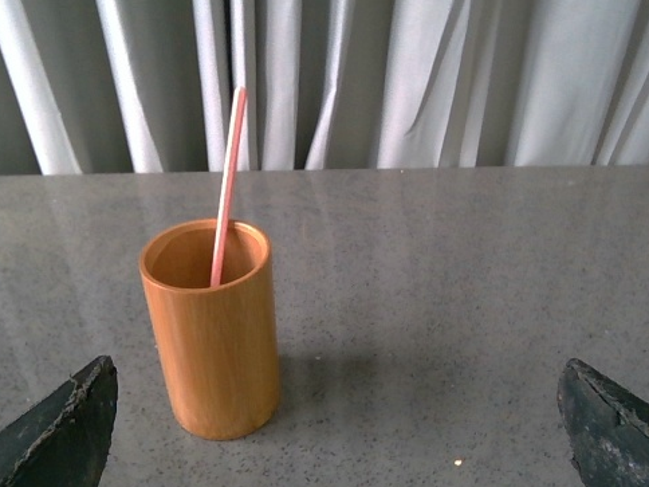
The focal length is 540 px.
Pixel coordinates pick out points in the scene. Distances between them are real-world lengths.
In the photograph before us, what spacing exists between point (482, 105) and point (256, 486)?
532 millimetres

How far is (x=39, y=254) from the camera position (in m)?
0.547

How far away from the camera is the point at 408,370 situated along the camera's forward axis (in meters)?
0.417

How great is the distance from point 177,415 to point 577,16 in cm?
59.1

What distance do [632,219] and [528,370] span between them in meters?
0.299

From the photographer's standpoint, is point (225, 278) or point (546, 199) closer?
point (225, 278)

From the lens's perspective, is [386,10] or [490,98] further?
[490,98]

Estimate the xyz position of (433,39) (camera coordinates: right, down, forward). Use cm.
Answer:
(12.3, -23.0, 61.2)

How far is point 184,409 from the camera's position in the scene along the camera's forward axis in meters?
0.351

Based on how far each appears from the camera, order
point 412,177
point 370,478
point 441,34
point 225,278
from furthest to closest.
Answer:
point 412,177, point 441,34, point 225,278, point 370,478

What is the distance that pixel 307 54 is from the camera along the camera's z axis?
0.637 meters

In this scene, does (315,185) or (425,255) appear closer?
(425,255)

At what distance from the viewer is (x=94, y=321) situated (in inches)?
18.08

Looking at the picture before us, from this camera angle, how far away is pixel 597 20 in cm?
61.1

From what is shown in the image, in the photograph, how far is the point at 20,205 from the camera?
24.86 inches

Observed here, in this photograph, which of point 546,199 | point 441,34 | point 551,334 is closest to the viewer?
point 551,334

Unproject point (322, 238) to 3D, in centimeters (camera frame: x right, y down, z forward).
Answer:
(-0.3, -0.6, 57.8)

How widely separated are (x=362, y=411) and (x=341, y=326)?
0.092 meters

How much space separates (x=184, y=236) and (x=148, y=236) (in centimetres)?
24.9

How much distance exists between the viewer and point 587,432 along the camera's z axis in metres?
0.093

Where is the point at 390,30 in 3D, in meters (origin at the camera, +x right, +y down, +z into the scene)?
(0.078, -0.252, 0.639)

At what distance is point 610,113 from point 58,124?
699 millimetres

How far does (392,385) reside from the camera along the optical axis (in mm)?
405
